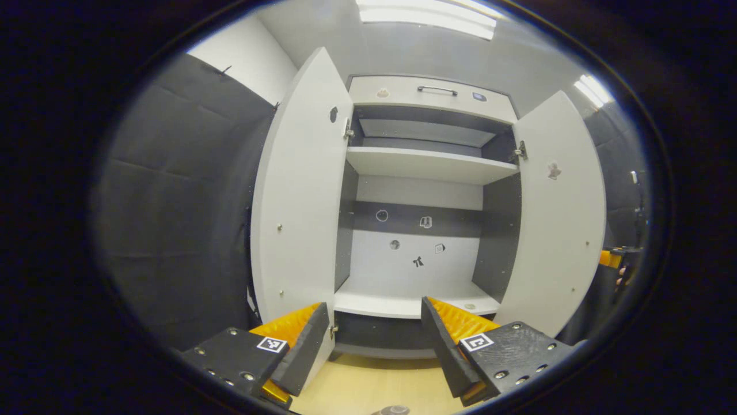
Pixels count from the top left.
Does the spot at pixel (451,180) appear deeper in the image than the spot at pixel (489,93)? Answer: yes
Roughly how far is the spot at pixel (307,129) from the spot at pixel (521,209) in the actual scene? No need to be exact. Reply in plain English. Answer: It comes to 56 cm.
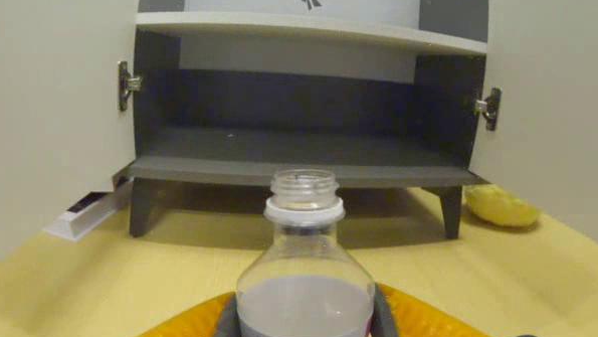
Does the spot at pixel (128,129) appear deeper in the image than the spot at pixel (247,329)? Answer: yes
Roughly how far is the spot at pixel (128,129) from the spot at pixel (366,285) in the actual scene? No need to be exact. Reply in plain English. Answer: It comes to 35 cm.
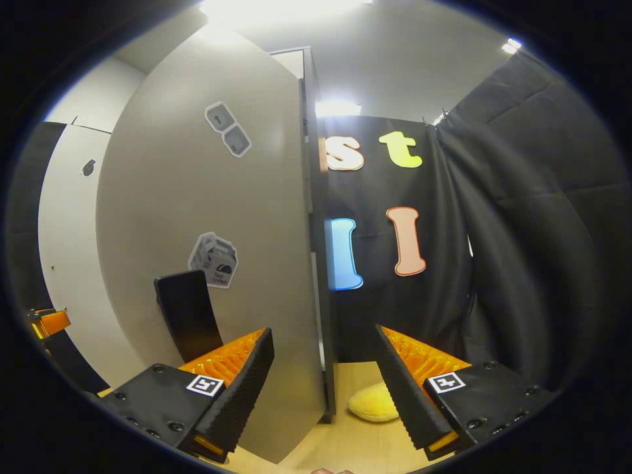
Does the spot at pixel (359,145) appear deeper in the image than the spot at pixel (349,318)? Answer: yes
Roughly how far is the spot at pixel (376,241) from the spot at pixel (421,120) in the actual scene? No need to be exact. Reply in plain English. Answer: It comes to 102 cm.
